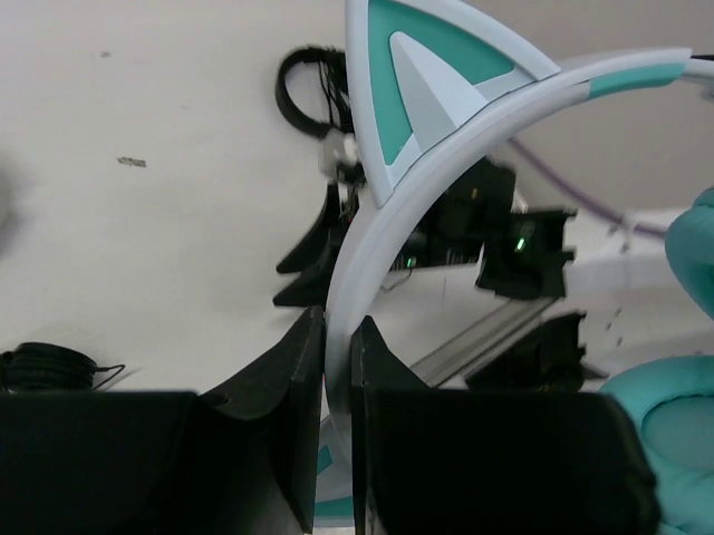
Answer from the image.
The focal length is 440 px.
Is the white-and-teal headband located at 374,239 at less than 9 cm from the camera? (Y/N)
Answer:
N
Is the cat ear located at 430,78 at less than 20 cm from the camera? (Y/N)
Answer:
Y
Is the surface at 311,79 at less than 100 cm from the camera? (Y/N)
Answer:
Y
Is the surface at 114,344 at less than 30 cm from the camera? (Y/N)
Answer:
N
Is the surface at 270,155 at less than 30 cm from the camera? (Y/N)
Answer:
N
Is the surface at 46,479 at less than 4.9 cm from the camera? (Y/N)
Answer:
Y
